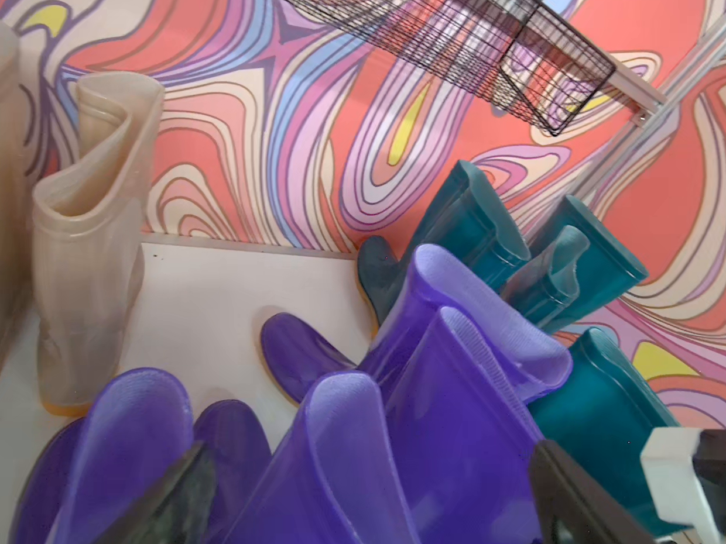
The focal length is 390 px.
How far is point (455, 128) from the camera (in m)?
0.65
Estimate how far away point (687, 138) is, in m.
0.70
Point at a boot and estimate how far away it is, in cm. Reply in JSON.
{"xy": [89, 202], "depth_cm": 22.2}
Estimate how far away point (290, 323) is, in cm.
50.0
